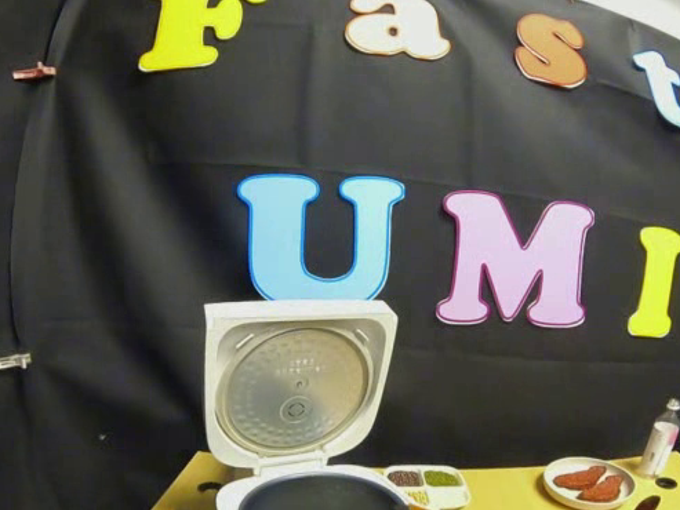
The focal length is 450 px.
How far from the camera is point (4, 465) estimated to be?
64.0 centimetres

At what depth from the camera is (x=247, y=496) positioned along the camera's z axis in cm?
44.4

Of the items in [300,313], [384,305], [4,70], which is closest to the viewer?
[300,313]

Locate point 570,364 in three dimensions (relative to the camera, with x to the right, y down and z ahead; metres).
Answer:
(0.552, 0.268, 0.911)

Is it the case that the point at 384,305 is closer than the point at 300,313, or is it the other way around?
the point at 300,313

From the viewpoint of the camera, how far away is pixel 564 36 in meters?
0.91

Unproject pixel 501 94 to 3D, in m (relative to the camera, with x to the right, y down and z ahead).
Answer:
(0.373, -0.422, 0.902)

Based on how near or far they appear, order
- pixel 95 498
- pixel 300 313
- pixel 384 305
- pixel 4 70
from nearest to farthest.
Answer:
pixel 300 313 < pixel 384 305 < pixel 4 70 < pixel 95 498

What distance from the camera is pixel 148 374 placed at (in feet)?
2.79

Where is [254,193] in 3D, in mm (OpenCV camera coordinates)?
(-170, -145, 879)

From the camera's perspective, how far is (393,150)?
0.90m

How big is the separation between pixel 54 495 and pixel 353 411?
856mm

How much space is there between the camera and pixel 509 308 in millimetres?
906

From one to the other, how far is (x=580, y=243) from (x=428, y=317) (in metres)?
0.41

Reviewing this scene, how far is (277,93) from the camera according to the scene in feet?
2.90

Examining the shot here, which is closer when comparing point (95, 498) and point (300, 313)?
point (300, 313)

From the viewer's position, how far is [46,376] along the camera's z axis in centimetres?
79.1

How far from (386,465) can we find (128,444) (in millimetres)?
600

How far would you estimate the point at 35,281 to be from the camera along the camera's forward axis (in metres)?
0.80

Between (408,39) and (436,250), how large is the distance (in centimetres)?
55.2

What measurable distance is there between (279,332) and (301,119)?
23.17 inches

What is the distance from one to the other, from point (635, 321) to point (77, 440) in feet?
4.58

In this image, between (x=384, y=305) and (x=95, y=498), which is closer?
(x=384, y=305)
